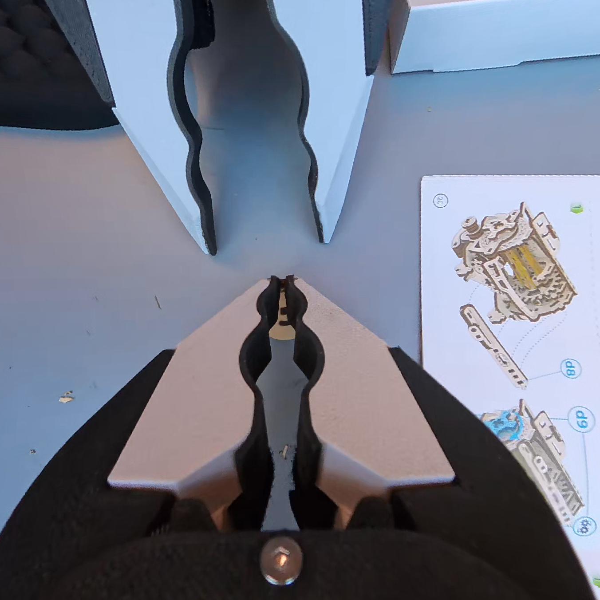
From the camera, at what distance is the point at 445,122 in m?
0.17

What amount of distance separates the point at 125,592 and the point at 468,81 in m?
0.21

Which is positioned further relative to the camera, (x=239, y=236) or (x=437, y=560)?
(x=239, y=236)

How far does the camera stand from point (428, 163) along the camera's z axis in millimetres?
167

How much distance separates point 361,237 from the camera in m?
0.16

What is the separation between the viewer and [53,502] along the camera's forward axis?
0.192ft

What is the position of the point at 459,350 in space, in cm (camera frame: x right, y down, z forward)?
(6.8, 2.2, 15.5)

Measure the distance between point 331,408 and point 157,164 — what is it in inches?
4.19

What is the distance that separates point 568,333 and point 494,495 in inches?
4.81

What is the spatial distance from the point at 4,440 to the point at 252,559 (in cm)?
17.4

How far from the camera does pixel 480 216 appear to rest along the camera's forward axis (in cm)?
16.3

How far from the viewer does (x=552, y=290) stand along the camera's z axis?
15.7cm

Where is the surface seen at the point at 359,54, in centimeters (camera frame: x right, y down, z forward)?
(1.8, -7.4, 11.1)

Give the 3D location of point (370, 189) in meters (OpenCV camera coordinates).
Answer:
(0.032, -0.051, 0.167)

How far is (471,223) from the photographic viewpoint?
0.16 m

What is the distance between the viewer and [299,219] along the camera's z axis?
167 millimetres

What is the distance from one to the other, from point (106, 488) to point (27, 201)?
172mm

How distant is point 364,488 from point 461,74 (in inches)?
7.31

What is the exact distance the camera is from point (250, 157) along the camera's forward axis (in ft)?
0.56
